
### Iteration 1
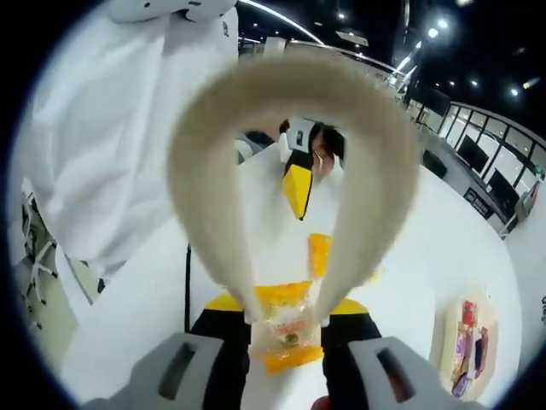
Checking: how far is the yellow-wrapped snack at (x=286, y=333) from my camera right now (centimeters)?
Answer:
Roughly 11.5 cm
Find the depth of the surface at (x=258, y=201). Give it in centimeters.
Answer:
Roughly 21.7 cm
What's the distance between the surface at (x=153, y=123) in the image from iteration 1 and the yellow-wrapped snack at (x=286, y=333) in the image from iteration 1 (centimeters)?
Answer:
Roughly 23.3 cm
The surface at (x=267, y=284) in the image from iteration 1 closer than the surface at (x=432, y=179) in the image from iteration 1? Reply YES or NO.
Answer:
YES

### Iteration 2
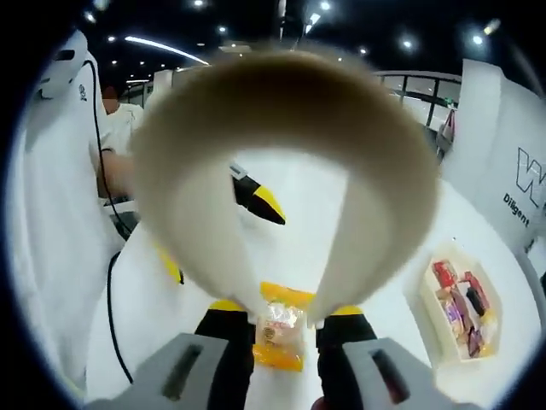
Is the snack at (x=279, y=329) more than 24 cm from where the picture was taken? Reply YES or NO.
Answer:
NO
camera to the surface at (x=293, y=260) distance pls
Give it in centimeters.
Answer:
Roughly 19.1 cm
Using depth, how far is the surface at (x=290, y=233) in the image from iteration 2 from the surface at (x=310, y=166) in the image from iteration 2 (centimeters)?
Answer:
Roughly 24.6 cm
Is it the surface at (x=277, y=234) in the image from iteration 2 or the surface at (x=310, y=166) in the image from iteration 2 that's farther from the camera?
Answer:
The surface at (x=310, y=166) in the image from iteration 2
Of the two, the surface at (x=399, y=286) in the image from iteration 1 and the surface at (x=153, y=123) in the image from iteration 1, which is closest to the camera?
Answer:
The surface at (x=153, y=123) in the image from iteration 1
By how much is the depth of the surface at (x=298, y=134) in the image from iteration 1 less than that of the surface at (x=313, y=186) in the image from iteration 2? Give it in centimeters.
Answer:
15.3 cm
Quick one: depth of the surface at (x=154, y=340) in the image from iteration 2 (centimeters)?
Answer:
Roughly 9.3 cm
